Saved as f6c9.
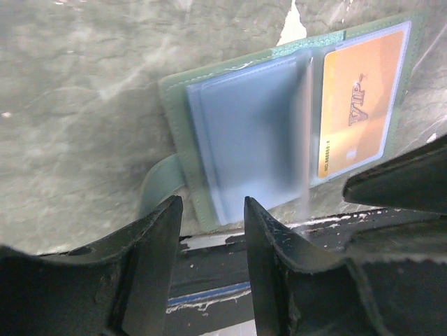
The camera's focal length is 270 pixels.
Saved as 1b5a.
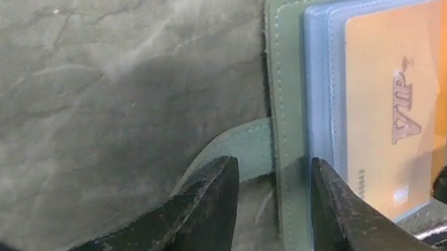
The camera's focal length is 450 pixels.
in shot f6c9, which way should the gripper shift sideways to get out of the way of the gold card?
Left
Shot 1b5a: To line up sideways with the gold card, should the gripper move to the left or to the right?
Right
